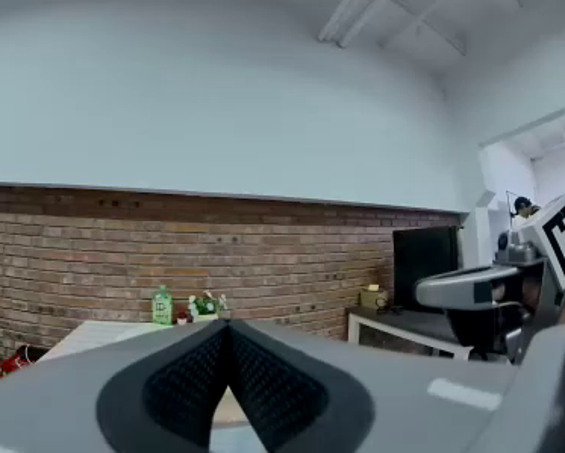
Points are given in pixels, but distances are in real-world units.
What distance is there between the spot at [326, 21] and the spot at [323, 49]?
Roughly 0.443 meters.
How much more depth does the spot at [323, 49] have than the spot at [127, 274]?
Roughly 0.607 meters.
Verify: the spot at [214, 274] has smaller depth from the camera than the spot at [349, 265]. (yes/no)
Yes.
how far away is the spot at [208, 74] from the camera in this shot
Roughly 1.109 meters.
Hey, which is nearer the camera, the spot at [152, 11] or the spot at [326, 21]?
The spot at [152, 11].
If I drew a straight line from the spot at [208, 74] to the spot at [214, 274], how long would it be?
Roughly 1.151 meters.
